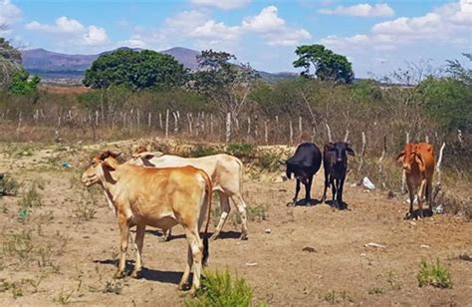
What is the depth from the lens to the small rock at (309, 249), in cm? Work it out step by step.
Edges: (302, 248), (316, 251)
Actual size across the view ≈ 23.8 cm
Size in the image = √((316 - 302)² + (251 - 248)²) = 14 px
Focal length ≈ 730 px
Distance = focal length · actual size / size in the image = 730 · 23.8 / 14 = 1241.0 cm
